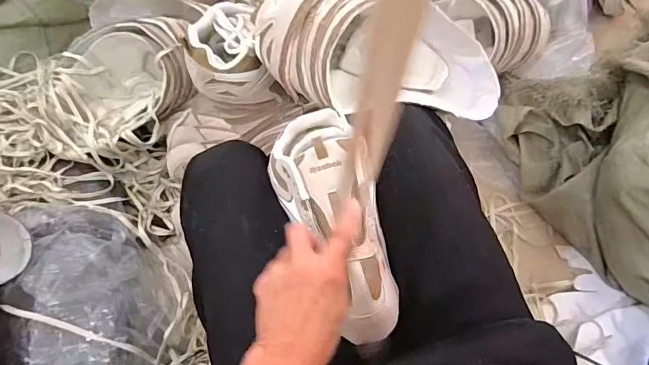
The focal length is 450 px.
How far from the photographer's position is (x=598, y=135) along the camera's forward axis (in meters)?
0.82

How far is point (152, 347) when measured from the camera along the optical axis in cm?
67.8

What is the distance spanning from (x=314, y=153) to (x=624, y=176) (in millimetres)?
498

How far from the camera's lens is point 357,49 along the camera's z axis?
1.906 ft

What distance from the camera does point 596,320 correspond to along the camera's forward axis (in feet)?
2.47

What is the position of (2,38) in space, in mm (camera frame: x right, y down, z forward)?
(-680, -304, 941)

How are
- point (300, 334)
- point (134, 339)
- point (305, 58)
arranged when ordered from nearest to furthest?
point (300, 334) < point (305, 58) < point (134, 339)

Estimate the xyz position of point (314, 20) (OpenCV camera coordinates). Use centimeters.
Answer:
(-1.2, -18.8, 51.8)

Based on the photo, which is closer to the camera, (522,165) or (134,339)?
(134,339)

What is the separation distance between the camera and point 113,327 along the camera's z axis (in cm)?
65.2

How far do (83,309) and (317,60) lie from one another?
0.49 metres

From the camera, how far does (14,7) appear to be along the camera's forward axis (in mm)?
919

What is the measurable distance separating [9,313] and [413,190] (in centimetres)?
58.2

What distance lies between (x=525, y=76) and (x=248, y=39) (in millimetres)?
598

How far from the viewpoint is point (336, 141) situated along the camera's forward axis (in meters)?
0.47

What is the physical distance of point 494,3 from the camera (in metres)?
0.84

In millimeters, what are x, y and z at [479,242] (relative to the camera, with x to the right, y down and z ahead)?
(165, 64, 474)

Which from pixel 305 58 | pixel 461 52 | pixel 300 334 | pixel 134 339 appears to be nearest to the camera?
pixel 300 334

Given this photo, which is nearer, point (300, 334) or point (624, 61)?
point (300, 334)

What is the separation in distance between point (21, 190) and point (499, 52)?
908 mm

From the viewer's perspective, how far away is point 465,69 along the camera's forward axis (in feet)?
1.90

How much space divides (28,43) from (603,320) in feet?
4.09

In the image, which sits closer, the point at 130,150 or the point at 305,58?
the point at 305,58
